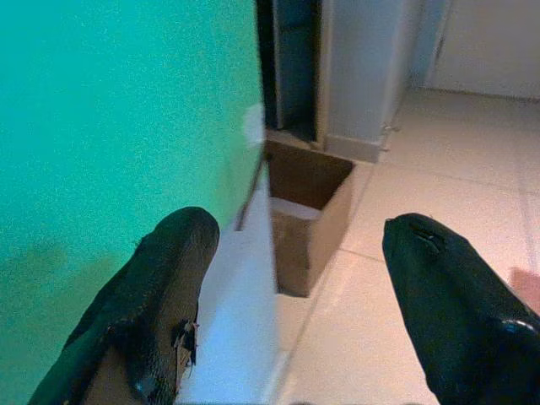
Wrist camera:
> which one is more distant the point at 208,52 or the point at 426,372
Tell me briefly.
It's the point at 208,52.
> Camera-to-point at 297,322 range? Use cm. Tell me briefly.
Somewhere near 86.5cm.
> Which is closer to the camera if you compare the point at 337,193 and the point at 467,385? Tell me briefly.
I'd say the point at 467,385.
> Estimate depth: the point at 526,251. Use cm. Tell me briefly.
Roughly 97.9cm from the viewpoint.
